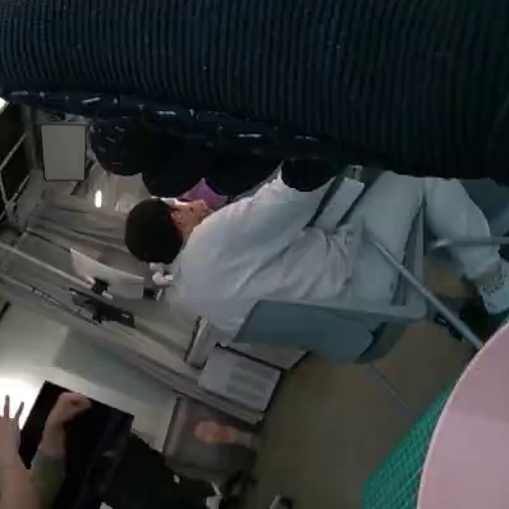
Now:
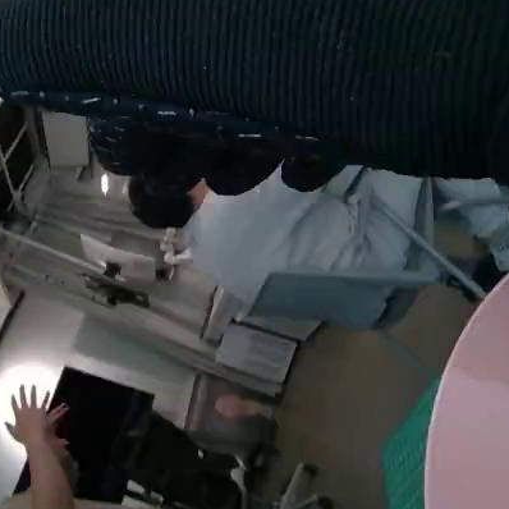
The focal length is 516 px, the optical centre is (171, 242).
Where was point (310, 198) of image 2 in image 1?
[302, 227]
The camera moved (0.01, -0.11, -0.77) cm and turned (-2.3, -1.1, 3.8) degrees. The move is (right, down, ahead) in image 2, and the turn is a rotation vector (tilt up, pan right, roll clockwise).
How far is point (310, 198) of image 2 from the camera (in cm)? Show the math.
Match in image 1: (302, 227)
Lens distortion: small
With the camera's turn undone = (302, 227) rotated by (2.3, 1.1, -3.8) degrees = (311, 197)
Shift in x = 311 - 310 = 1 px, too small to triangulate
Depth by eye ≈ 134.5 cm
